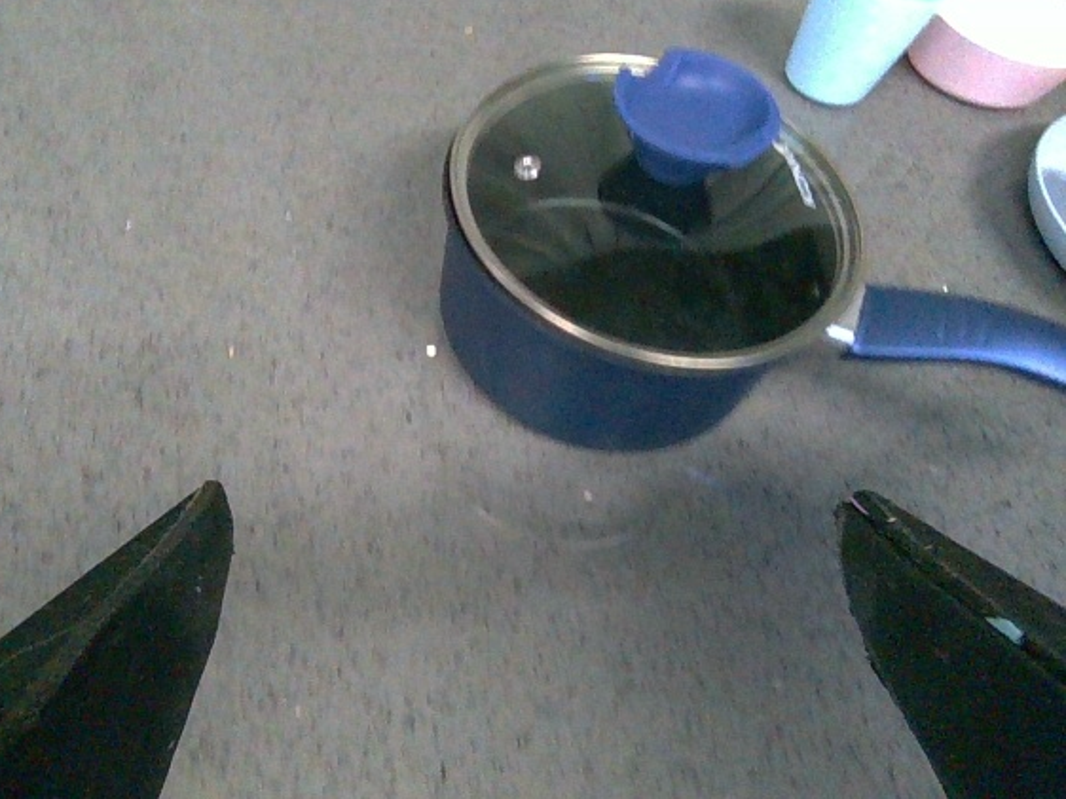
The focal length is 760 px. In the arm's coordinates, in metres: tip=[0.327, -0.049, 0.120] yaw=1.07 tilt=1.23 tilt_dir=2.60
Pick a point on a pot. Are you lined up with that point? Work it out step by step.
Pot: at (642, 353)
Spot straight below the gripper: (411, 797)
Gap right in the picture ≈ 0.066 m
Gap up in the picture ≈ 0.117 m
Picture right, in the arm's axes = (cos(yaw), sin(yaw)) = (cos(1.07), sin(1.07)) = (0.480, 0.877)
Picture up, in the arm's axes = (-sin(yaw), cos(yaw)) = (-0.877, 0.480)
Move = gap right × picture right + gap up × picture up = 0.066 × (0.480, 0.877) + 0.117 × (-0.877, 0.480) = (-0.071, 0.114) m
New position = tip + move = (0.327, -0.049) + (-0.071, 0.114) = (0.256, 0.065) m
Length of the move = √((-0.071)² + 0.114²) = 0.134 m
Lined up (within 0.02 m)? 0.134 ≥ 0.02, so no
